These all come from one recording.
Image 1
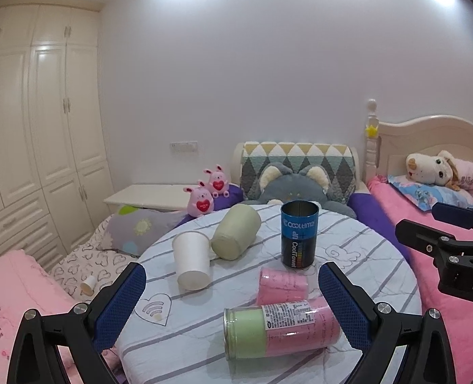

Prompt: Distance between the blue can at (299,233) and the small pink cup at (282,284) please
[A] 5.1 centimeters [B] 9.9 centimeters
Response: B

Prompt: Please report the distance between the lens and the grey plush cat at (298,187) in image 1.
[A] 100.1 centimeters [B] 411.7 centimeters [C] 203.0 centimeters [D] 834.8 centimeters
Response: A

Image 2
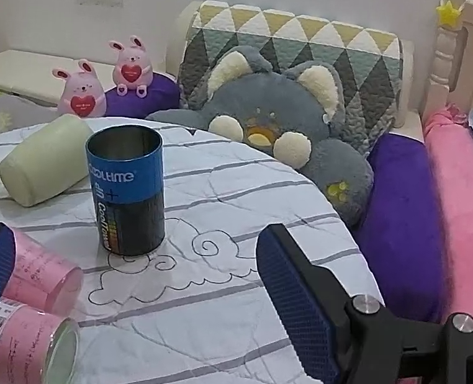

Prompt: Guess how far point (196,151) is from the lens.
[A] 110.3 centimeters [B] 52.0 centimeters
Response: B

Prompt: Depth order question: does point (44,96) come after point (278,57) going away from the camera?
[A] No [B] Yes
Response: B

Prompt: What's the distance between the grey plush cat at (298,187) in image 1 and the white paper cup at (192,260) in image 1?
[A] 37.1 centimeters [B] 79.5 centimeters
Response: B

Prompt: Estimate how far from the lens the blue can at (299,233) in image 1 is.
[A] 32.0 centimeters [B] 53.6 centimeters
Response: A

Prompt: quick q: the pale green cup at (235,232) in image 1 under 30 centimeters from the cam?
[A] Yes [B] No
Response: B

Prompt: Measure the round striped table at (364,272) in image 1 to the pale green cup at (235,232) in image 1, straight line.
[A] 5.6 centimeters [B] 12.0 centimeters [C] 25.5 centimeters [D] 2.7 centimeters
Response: C

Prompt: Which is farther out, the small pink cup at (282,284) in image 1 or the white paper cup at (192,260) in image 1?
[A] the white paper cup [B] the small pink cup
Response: A

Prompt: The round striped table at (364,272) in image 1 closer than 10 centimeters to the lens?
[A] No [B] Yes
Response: A

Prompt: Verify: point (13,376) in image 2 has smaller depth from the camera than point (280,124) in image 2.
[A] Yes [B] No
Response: A

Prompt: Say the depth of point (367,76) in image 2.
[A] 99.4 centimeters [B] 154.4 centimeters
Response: A

